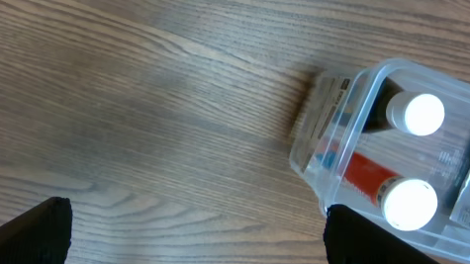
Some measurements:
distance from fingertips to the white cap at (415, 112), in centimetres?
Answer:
19.3
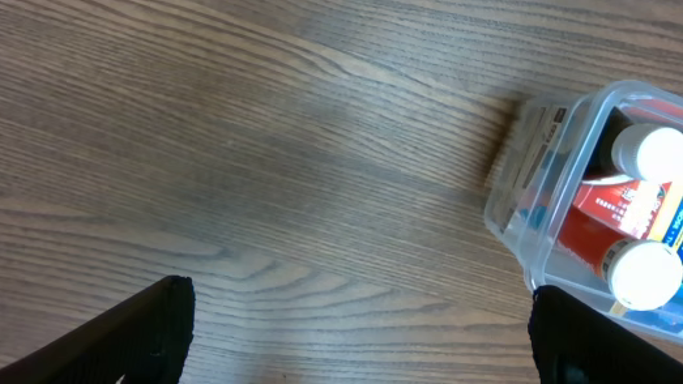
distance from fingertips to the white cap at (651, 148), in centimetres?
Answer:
19.1
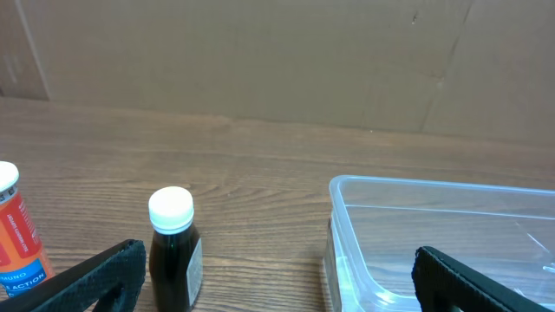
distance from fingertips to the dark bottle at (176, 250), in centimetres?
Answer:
13.0
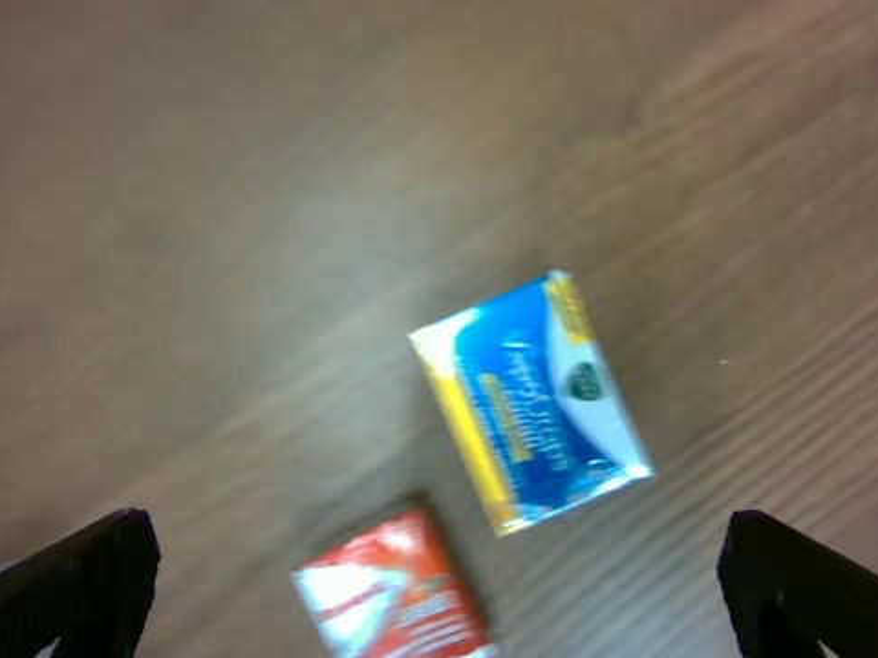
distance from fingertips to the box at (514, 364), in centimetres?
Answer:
20.7
